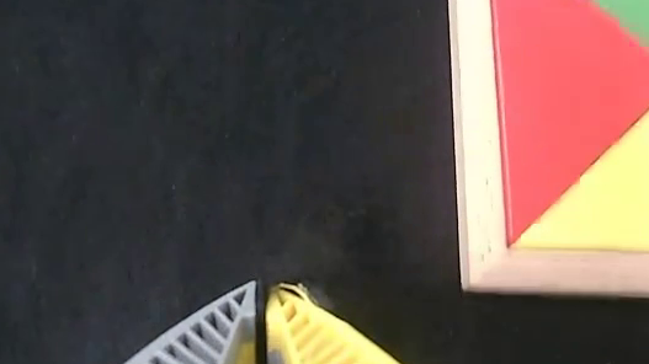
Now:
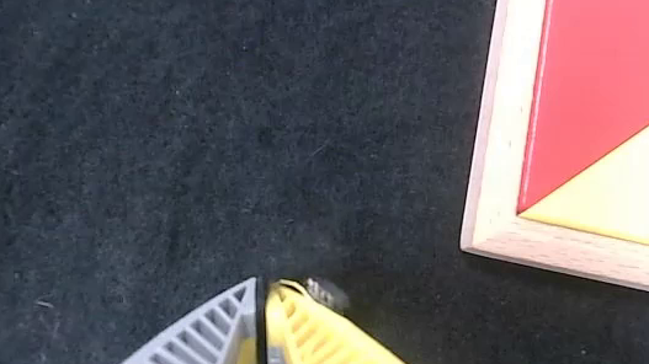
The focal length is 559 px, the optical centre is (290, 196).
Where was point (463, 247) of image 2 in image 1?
[464, 287]
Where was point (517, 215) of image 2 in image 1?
[509, 247]
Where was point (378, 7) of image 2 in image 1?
[342, 82]
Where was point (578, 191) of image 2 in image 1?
[563, 213]
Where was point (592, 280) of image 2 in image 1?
[599, 297]
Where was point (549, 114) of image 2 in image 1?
[519, 147]
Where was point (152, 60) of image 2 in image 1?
[149, 167]
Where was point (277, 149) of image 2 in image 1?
[272, 224]
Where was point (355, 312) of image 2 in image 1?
out of view
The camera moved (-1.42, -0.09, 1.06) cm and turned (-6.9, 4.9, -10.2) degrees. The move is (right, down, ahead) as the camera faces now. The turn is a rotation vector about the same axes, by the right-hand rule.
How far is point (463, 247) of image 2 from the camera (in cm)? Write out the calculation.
In image 1: (464, 287)
Lens distortion: small
Corrected for the turn = (464, 287) rotated by (6.9, -4.9, 10.2) degrees = (399, 242)
Shift in x = 399 - 463 = -64 px
Pixels from centre = 399 - 290 = 109 px
Depth = (focal length * move right - pixels from centre * move ahead) / shift = (559 * (-1.42) - 109 * 1.06) / (-64) = (-793.78 - 115.54) / (-64) = -909.32 / (-64) = 14.2 cm
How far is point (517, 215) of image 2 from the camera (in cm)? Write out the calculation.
In image 1: (509, 247)
Lens distortion: small
Corrected for the turn = (509, 247) rotated by (6.9, -4.9, 10.2) degrees = (448, 212)
Shift in x = 448 - 517 = -69 px
Pixels from centre = 448 - 290 = 158 px
Depth = (focal length * move right - pixels from centre * move ahead) / shift = (559 * (-1.42) - 158 * 1.06) / (-69) = (-793.78 - 167.48) / (-69) = -961.26 / (-69) = 13.9 cm
